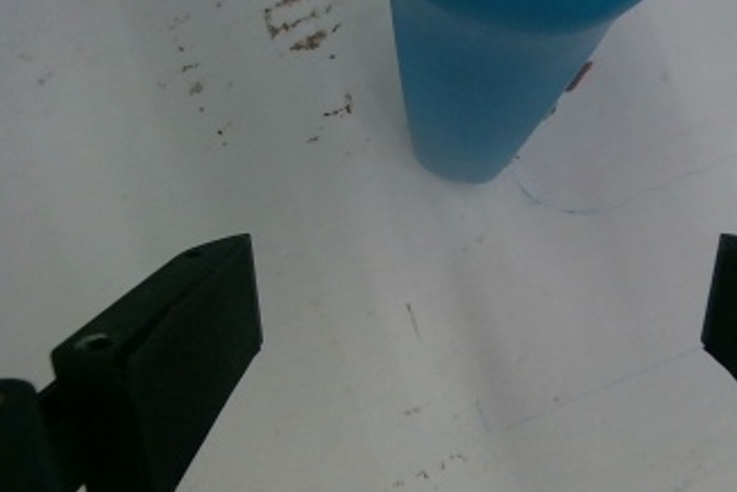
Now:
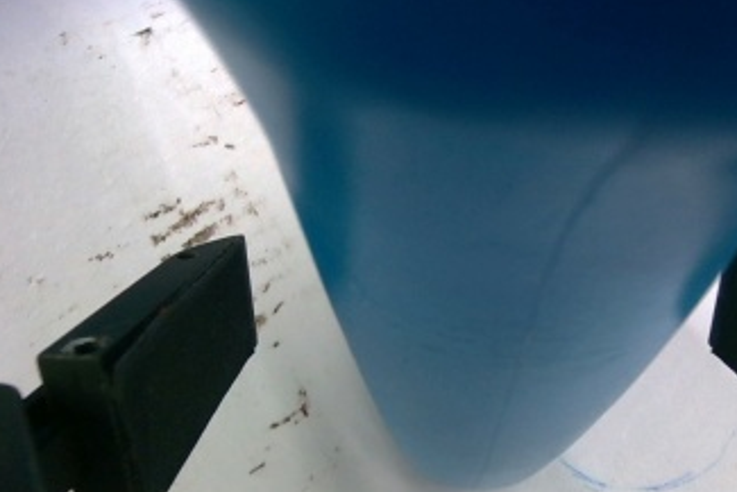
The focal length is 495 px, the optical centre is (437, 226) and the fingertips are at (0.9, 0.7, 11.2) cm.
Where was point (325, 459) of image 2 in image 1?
[358, 144]
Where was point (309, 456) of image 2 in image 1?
[348, 140]
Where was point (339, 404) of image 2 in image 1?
[374, 110]
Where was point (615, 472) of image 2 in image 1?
[548, 195]
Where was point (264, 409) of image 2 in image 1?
[320, 101]
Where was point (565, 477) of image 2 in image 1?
[515, 191]
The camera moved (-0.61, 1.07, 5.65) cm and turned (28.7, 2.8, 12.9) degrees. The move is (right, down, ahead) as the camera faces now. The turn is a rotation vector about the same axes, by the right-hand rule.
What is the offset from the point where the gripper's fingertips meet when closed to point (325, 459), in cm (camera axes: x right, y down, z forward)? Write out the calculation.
In image 1: (358, 144)
Lens distortion: small
With the camera's turn undone = (358, 144) rotated by (-28.7, -2.8, -12.9) degrees = (340, 422)
Disparity in y = 422 - 459 = -37 px
Pixels from centre = 422 - 226 = 196 px
Depth = (focal length * move down - pixels from centre * move ahead) / disparity = (495 * 1.07 - 196 * 5.65) / (-37) = (529.65 - 1107.4) / (-37) = -577.75 / (-37) = 15.6 cm
Right of the camera = (x - centre x) * depth / focal length = (325 - 437) * 15.6 / 495 = -3.5 cm
Down from the camera = (y - centre y) * depth / focal length = (459 - 226) * 15.6 / 495 = 7.3 cm
Offset = (right, down, depth) - fingertips = (-3.5, 7.3, 15.6) - (0.9, 0.7, 11.2) = (-4.4, 6.6, 4.4) cm
Would closing now pinch that exact spot? no
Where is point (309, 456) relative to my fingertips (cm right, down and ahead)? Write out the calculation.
In image 1: (348, 140)
Lens distortion: small, but there's too little parallax to triangulate reliably
Depth by eye ~ 15.0 cm
Right of the camera = (x - centre x) * depth / focal length = (309 - 437) * 15.0 / 495 = -3.9 cm
Down from the camera = (y - centre y) * depth / focal length = (456 - 226) * 15.0 / 495 = 7.0 cm
Offset = (right, down, depth) - fingertips = (-3.9, 7.0, 15.0) - (0.9, 0.7, 11.2) = (-4.8, 6.3, 3.8) cm
Would closing now pinch that exact spot? no
